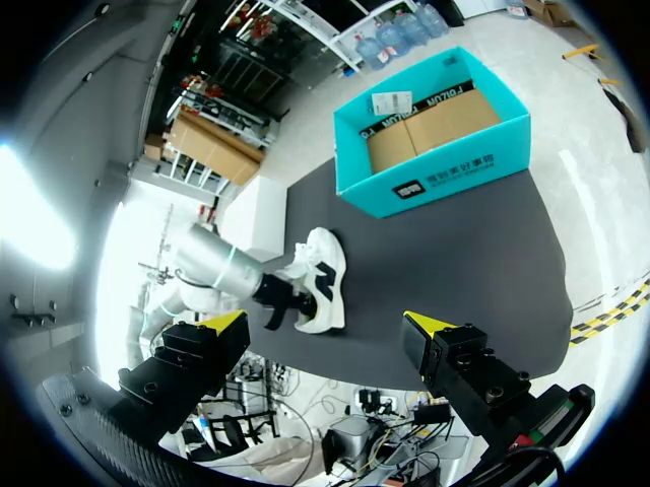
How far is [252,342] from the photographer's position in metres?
0.822

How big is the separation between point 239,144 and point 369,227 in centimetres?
339.8

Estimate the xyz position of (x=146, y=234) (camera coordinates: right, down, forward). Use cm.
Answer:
(-371.1, -7.4, 332.8)

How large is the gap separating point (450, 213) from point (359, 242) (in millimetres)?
247

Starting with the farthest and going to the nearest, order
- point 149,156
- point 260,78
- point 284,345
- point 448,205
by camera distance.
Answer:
point 260,78 → point 149,156 → point 284,345 → point 448,205

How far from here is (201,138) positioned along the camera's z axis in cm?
276.1

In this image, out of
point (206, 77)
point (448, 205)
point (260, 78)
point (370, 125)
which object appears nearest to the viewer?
point (448, 205)

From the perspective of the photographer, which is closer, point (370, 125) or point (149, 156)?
point (370, 125)

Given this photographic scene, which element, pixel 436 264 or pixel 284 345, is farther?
pixel 284 345

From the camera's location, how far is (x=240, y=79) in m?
3.910

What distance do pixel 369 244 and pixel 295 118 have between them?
10.359 ft

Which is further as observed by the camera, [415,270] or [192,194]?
[192,194]

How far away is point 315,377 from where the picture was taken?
57.64 inches

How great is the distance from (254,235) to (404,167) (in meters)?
0.550

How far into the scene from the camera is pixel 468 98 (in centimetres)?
38.3

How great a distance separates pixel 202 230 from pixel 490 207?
1.869 feet

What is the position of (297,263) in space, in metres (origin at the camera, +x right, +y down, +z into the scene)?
(-0.073, 0.064, 0.546)

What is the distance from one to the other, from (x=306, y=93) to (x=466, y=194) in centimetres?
360.1

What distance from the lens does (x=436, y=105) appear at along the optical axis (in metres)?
0.454

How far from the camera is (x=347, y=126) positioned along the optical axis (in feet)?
1.817

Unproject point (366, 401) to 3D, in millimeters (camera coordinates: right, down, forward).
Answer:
(234, 938, 963)

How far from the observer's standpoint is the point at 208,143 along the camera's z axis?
2.879 meters

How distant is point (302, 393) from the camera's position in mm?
1503
